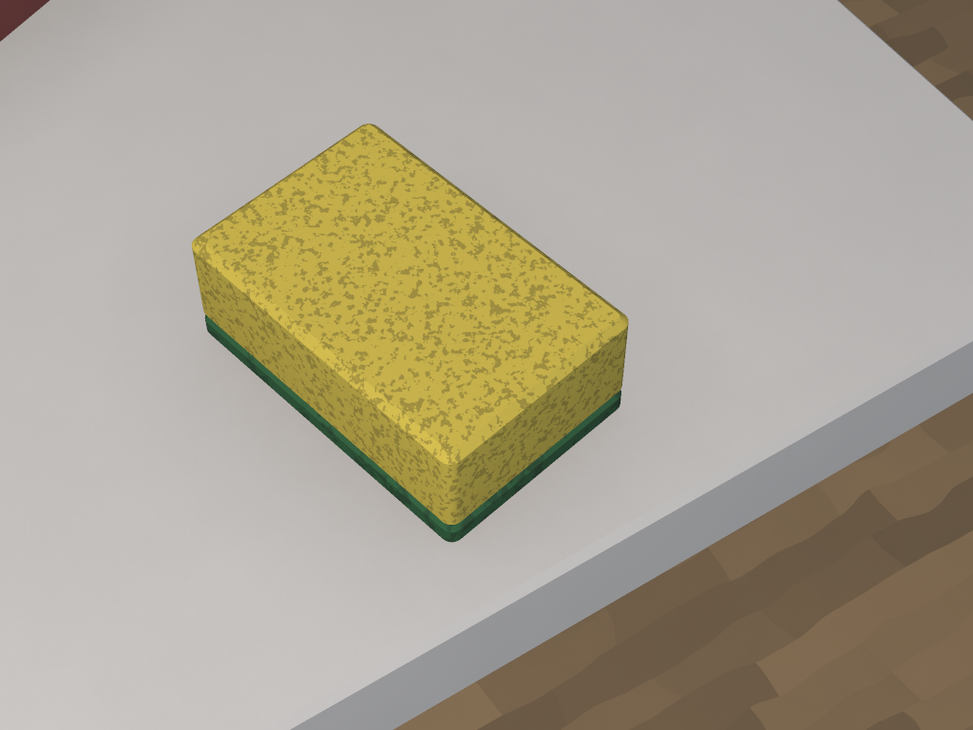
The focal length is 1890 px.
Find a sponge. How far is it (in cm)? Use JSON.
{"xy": [411, 328], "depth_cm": 40.6}
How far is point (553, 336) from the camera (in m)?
0.405
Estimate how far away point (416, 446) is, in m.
0.392
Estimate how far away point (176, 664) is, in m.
0.393
